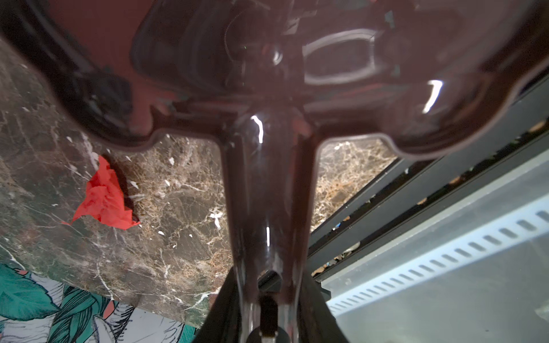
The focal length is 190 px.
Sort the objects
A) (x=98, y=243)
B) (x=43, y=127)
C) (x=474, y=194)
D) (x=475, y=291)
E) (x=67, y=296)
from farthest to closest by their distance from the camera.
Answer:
(x=67, y=296)
(x=98, y=243)
(x=475, y=291)
(x=43, y=127)
(x=474, y=194)

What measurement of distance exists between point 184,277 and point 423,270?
29.6 centimetres

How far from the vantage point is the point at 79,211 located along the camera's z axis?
187 mm

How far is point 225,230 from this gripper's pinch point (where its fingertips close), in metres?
0.12

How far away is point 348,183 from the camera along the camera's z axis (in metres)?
0.14

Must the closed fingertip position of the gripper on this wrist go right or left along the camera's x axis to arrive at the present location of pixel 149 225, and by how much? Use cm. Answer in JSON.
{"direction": "left", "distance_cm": 13.2}

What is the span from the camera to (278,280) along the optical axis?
8.2 centimetres

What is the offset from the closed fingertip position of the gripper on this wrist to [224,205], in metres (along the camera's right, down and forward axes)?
(-0.040, -0.017, 0.083)

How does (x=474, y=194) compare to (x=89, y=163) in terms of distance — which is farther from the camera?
(x=89, y=163)

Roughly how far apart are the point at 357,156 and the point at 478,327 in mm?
293

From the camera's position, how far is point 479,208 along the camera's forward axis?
13.5 centimetres

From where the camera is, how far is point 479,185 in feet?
0.42

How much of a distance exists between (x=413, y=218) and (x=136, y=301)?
19.43 inches

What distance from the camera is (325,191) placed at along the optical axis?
151 mm

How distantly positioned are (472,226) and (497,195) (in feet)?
0.10

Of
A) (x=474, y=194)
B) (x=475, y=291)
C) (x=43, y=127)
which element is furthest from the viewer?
(x=475, y=291)

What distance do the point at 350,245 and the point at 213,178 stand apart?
5.57 inches

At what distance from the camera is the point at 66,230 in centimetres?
25.2

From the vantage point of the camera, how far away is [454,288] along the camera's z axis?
19.6cm

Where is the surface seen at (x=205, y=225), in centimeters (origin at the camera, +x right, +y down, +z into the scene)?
(-6.6, 5.7, 19.9)

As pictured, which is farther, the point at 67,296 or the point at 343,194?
the point at 67,296

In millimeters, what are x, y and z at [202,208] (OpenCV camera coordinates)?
(-63, 38, 184)

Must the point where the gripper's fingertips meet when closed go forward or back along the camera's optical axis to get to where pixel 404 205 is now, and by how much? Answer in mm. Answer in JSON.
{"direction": "forward", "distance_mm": 53}

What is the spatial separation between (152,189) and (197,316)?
329 mm

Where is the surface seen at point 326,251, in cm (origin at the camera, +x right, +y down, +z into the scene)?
(5.9, 8.2, 19.7)

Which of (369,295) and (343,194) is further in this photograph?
(369,295)

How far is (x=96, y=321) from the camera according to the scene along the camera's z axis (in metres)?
0.41
